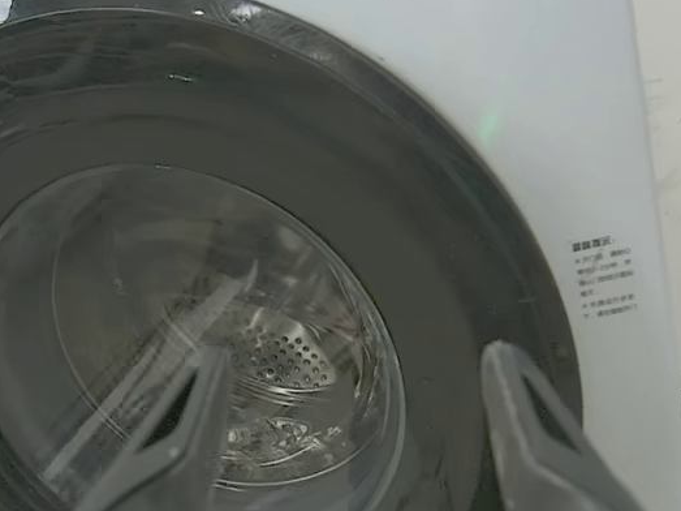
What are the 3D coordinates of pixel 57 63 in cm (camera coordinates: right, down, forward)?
(-14.8, -10.0, 35.1)

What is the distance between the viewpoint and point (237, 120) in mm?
341

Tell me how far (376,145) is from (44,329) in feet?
1.002

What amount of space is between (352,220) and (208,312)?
16.6 centimetres

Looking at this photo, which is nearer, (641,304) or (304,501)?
(641,304)

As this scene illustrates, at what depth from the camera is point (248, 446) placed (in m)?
0.494

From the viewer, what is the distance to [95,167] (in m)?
0.379

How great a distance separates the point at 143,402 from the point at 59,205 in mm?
172

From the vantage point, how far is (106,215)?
42.6cm

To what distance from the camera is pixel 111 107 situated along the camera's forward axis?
356mm

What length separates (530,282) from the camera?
320 mm

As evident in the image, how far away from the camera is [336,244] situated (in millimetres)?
359

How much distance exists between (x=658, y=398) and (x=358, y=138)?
231mm

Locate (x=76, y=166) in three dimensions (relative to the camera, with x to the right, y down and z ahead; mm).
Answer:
(-154, -51, 383)

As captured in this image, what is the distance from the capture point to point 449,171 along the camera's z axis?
1.037ft

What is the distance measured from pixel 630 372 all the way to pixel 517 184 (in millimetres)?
130

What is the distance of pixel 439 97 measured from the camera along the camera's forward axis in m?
0.348

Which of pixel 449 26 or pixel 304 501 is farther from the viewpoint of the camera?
pixel 304 501

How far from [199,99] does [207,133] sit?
0.69 inches

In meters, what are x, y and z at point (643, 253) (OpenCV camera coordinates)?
(0.165, -0.001, 0.349)
